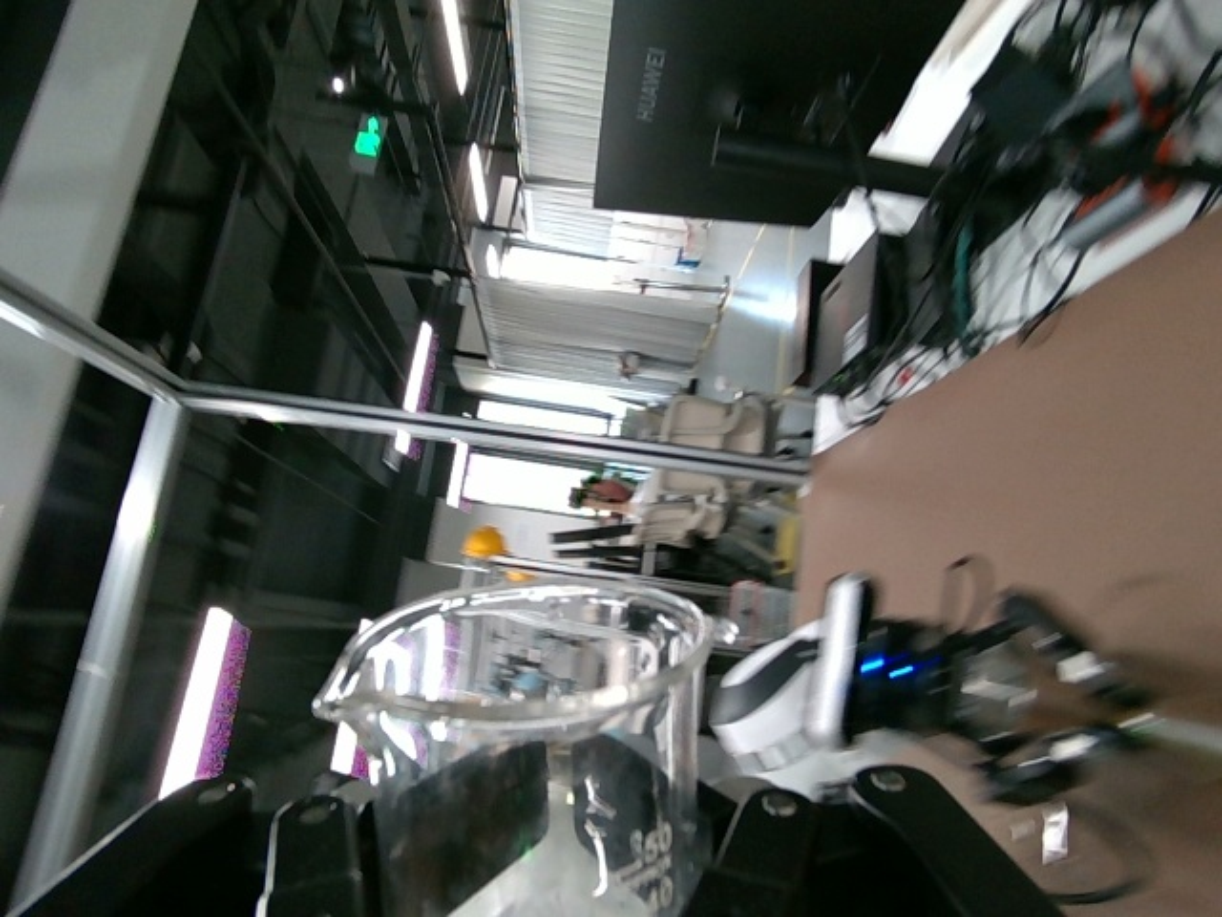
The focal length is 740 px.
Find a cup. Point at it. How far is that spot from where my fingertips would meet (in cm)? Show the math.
Where the fingertips would meet: pixel (566, 730), depth ~ 16.4 cm
Cup: pixel (524, 717), depth ~ 10.0 cm
Ahead = object depth - fingertip depth = 10.0 - 16.4 = -6.4 cm
Right of the fingertips ~ -0.2 cm
Down from the fingertips ~ -2.5 cm
Straight-line distance = sqrt(ahead**2 + right**2 + down**2) = sqrt((-6.4)**2 + (-0.2)**2 + (-2.5)**2) = 6.9 cm
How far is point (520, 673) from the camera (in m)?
0.141
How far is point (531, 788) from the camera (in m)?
0.101
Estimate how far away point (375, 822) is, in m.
0.107
